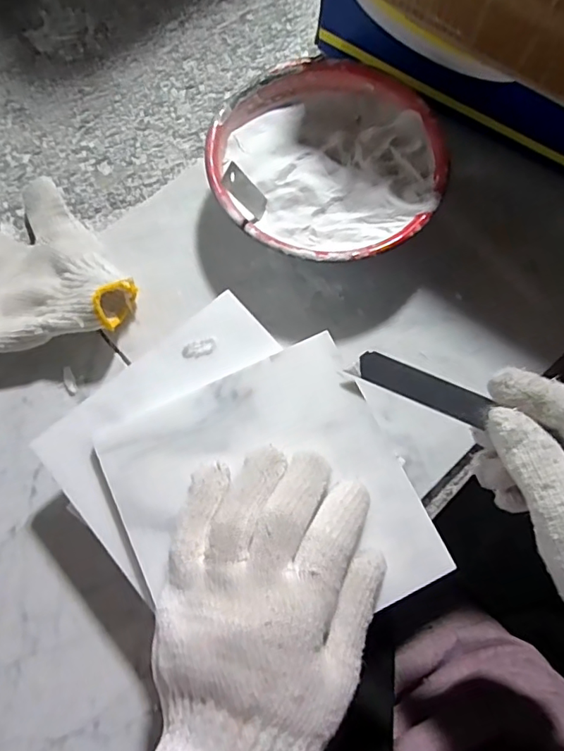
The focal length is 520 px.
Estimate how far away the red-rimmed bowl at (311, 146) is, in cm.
39.3
